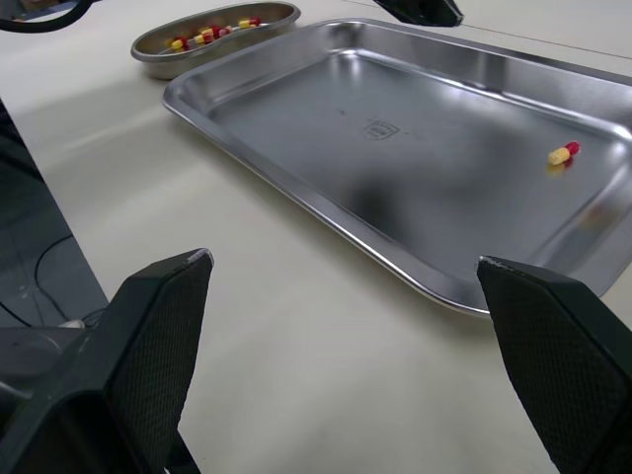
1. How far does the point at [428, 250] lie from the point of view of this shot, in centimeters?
18.1 centimeters
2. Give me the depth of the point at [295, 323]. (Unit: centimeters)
16.1 centimeters
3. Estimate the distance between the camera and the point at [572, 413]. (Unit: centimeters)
6.6 centimeters
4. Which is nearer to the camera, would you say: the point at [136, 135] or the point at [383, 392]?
the point at [383, 392]
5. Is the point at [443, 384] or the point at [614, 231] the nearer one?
the point at [443, 384]
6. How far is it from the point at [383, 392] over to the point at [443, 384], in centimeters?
2.1 centimeters
